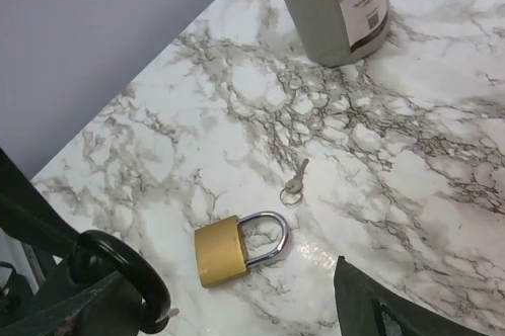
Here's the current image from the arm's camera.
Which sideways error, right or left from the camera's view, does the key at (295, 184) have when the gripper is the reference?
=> right
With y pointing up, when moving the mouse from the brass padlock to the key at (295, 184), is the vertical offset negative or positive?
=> positive
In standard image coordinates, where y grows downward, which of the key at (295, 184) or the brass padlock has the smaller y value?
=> the key
